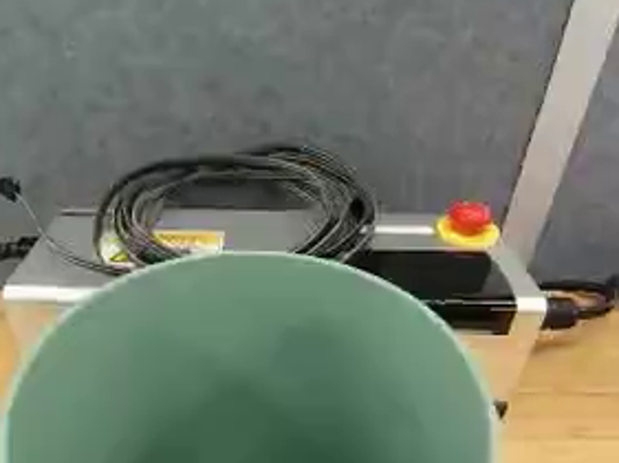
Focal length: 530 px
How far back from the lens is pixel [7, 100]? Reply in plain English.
Roughly 0.465 m.
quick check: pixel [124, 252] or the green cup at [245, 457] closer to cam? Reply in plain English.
Should be the green cup at [245, 457].
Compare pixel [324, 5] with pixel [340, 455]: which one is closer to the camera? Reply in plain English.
Pixel [340, 455] sits closer.
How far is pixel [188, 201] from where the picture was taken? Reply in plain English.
Its depth is about 0.494 m.
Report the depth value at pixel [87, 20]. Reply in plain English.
Roughly 0.449 m.
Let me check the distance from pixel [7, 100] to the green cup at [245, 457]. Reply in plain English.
About 0.444 m, straight-line.
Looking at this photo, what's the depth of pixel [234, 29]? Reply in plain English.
Looks like 0.467 m.
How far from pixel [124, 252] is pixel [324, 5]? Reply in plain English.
I get 0.258 m.
